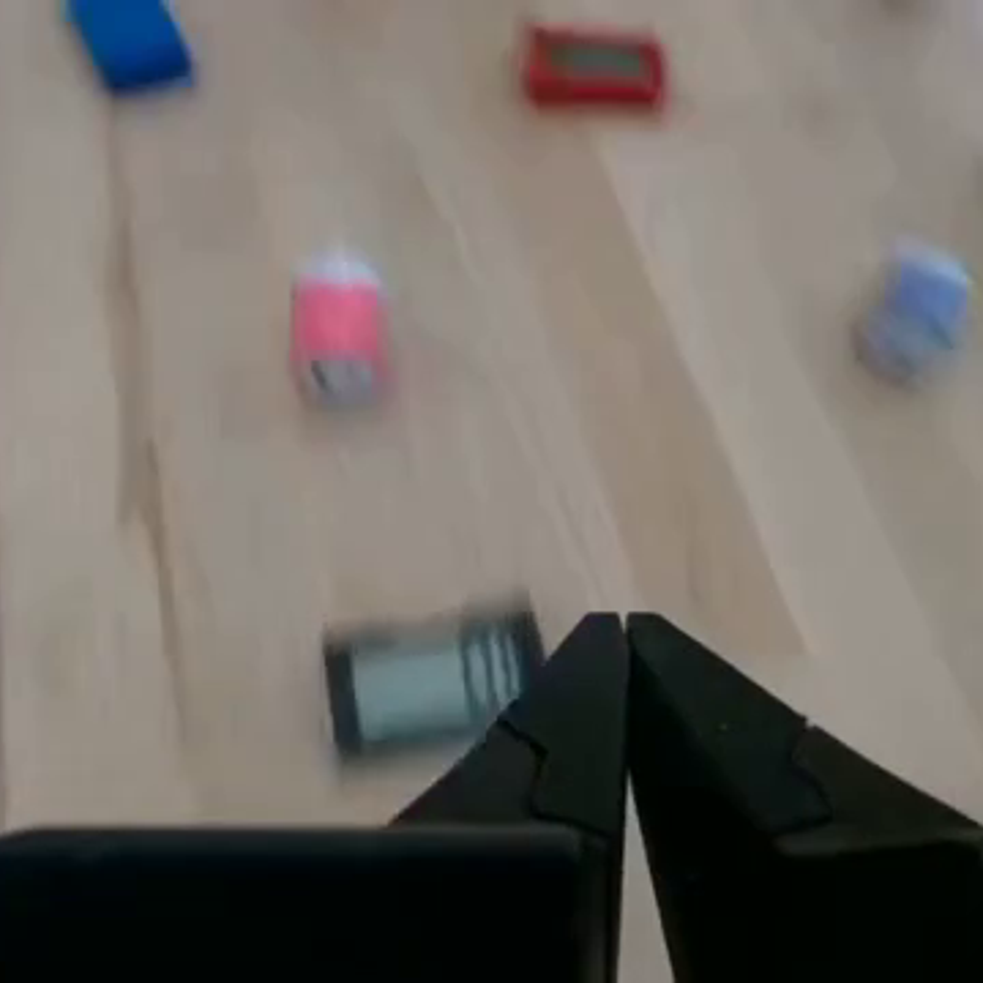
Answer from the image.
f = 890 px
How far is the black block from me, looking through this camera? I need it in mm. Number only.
248

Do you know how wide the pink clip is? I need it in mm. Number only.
30

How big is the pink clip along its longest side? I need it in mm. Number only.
51

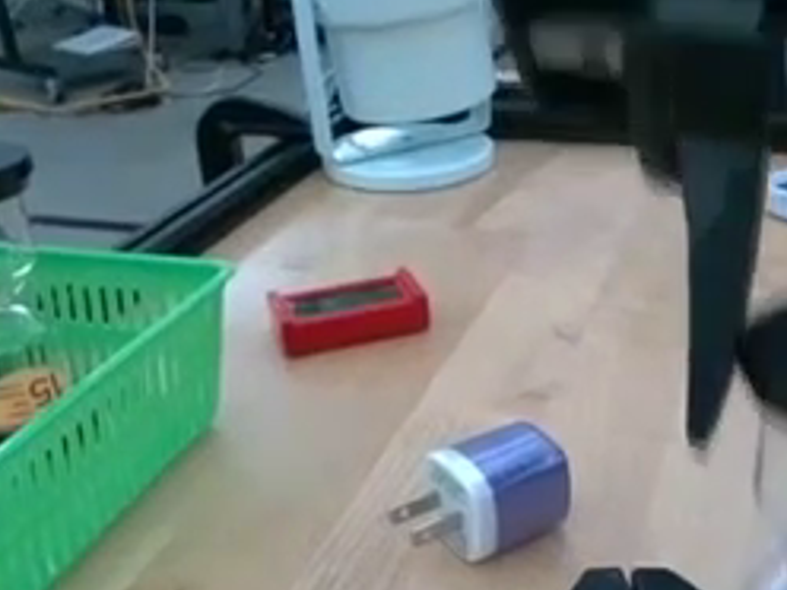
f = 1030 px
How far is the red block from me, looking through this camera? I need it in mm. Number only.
419

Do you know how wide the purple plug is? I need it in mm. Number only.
35

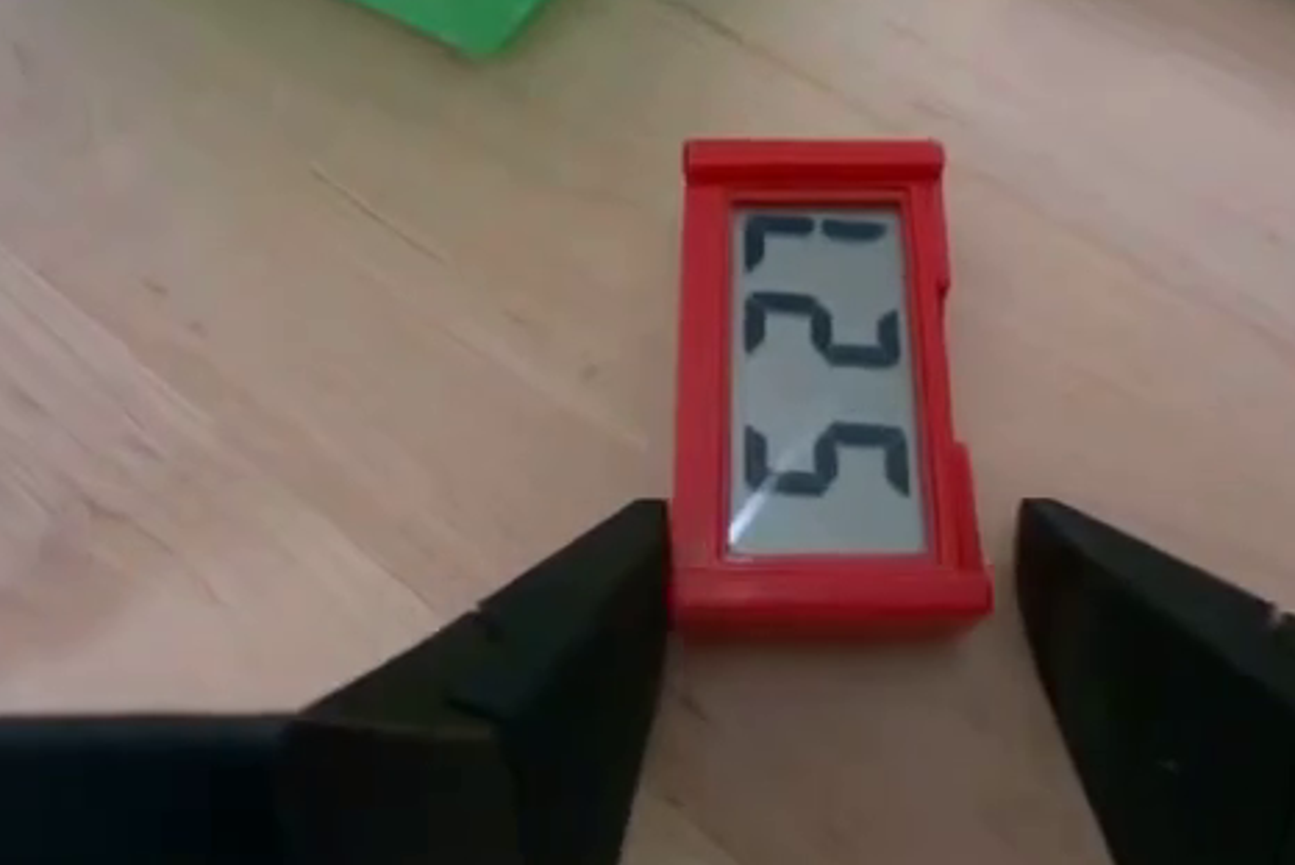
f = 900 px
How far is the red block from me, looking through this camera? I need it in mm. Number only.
113

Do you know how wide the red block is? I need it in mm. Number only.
33

